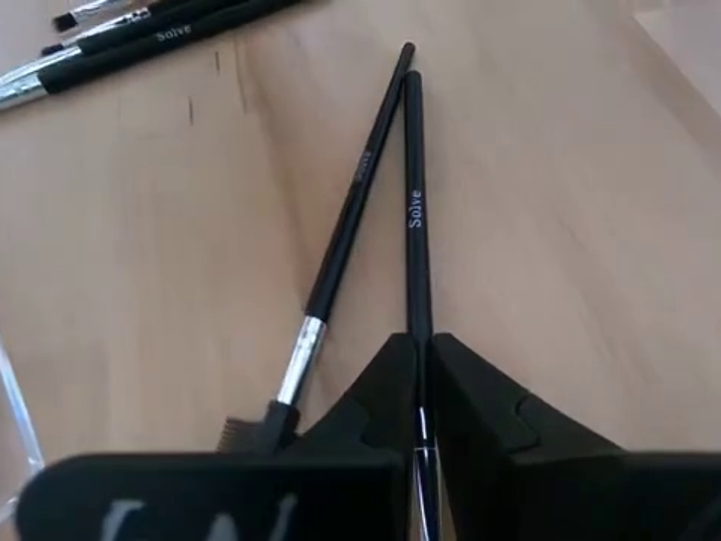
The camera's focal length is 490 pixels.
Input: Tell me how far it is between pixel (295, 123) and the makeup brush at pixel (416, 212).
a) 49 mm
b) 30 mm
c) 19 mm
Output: a) 49 mm
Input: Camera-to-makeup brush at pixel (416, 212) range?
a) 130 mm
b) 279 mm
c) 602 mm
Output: a) 130 mm
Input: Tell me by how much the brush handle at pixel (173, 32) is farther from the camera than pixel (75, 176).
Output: 24 mm
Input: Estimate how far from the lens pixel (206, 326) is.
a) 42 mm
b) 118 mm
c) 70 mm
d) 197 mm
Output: b) 118 mm
